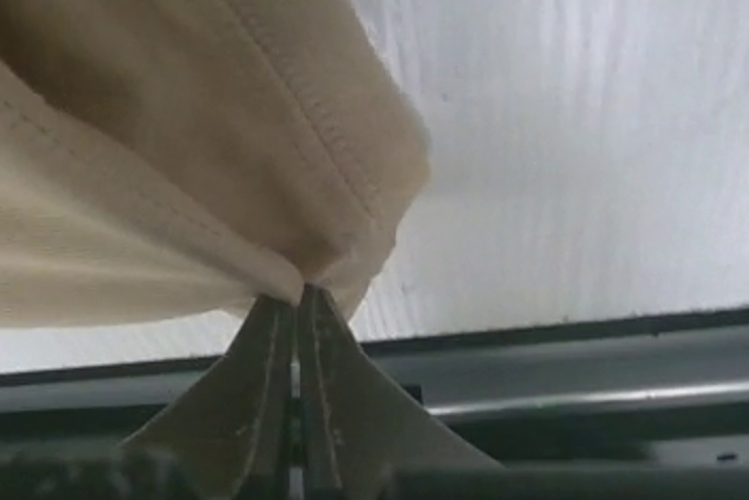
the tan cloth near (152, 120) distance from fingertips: 4.1 cm
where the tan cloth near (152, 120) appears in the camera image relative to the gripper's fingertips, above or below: above
